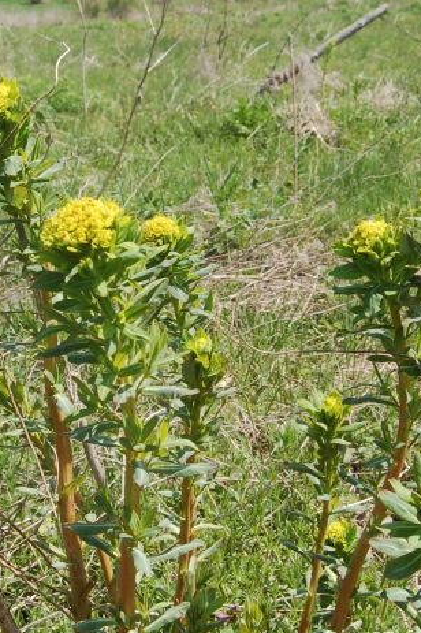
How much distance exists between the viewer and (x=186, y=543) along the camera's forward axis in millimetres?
1604

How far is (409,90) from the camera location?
7559 mm

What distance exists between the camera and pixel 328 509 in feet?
5.55

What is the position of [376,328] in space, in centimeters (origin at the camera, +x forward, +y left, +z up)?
(151, -27, -2)

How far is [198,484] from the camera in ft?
7.71

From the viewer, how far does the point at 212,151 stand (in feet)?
19.1

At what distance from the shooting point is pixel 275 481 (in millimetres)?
2735

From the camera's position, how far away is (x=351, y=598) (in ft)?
5.28

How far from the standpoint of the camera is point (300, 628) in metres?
1.74

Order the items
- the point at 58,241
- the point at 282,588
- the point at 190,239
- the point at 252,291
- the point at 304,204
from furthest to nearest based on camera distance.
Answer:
the point at 304,204 → the point at 252,291 → the point at 282,588 → the point at 190,239 → the point at 58,241

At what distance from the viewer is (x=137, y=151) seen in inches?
237

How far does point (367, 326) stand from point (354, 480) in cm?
29

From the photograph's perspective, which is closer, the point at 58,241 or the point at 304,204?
the point at 58,241

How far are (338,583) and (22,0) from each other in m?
31.9

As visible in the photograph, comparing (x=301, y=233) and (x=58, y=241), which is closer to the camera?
(x=58, y=241)

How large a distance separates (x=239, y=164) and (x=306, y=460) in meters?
2.82

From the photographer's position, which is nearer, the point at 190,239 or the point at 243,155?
the point at 190,239

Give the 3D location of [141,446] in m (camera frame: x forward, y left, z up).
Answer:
(1.41, 0.11, -0.20)

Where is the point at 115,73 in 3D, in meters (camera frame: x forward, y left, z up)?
(9.55, 0.98, 2.48)

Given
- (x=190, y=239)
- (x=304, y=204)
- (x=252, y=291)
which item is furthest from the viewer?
(x=304, y=204)

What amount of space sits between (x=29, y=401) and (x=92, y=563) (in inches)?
16.7

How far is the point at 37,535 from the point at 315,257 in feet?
7.54

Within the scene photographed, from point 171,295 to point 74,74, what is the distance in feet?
26.8
